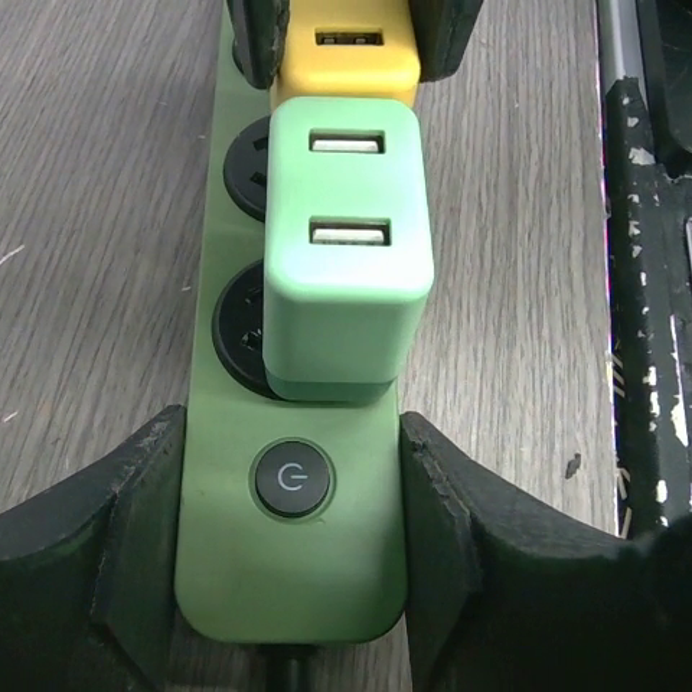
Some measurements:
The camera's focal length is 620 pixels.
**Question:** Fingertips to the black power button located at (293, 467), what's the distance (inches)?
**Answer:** 1.0 in away.

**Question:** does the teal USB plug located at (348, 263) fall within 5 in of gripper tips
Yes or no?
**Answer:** Yes

